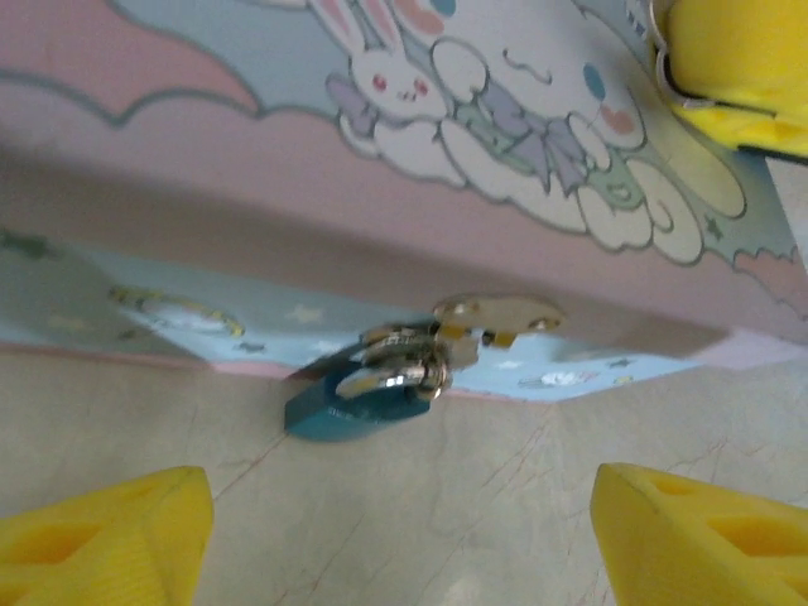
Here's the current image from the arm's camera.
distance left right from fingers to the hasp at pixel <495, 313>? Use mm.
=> 14 to the right
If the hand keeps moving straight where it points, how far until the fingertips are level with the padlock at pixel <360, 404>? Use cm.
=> 1.2
